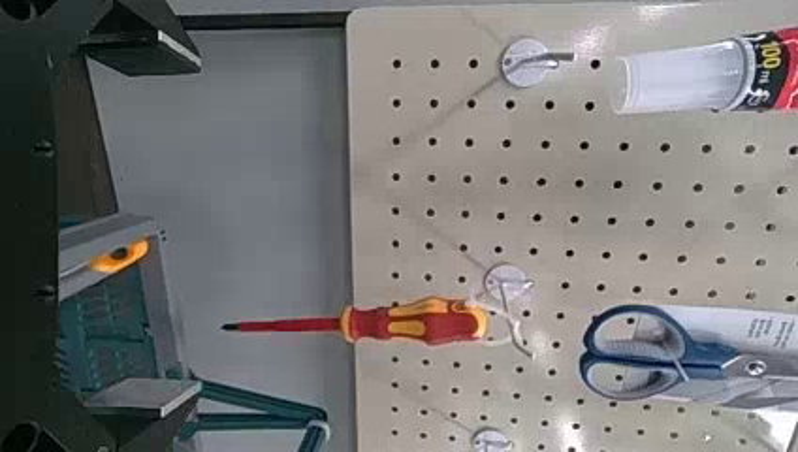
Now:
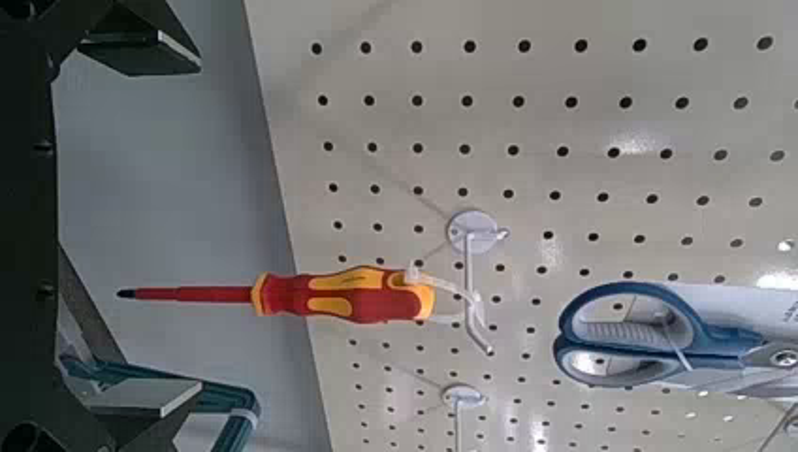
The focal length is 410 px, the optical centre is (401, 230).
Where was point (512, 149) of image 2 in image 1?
[537, 217]
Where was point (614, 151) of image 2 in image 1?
[612, 220]
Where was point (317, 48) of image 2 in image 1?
[396, 140]
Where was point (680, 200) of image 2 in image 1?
[665, 258]
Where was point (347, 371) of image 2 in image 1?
[386, 416]
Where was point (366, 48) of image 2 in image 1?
[432, 141]
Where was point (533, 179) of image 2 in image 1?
[553, 240]
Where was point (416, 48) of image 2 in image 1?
[469, 143]
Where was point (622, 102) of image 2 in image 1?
[615, 184]
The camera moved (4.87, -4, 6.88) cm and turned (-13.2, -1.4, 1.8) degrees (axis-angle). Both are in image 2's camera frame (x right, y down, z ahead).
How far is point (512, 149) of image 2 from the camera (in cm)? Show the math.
Same point in image 1: (537, 217)
Lens distortion: small
Corrected for the turn = (537, 217) rotated by (13.2, 1.4, -1.8) degrees = (551, 115)
Shift in x = 551 - 512 = 39 px
Pixels from centre = 551 - 401 = 150 px
Depth = (focal length * move right - pixels from centre * move ahead) / shift = (410 * 4.87 - 150 * 6.88) / 39 = (1996.7 - 1032) / 39 = 964.7 / 39 = 24.7 cm
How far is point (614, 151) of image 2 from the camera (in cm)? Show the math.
Same point in image 1: (612, 220)
Lens distortion: small
Corrected for the turn = (612, 220) rotated by (13.2, 1.4, -1.8) degrees = (631, 115)
Shift in y = 115 - 151 = -36 px
Pixels from centre = 115 - 230 = -115 px
Depth = (focal length * move down - pixels from centre * move ahead) / shift = (410 * (-4) - (-115) * 6.88) / (-36) = (-1640 - (-791.2)) / (-36) = -848.8 / (-36) = 23.6 cm
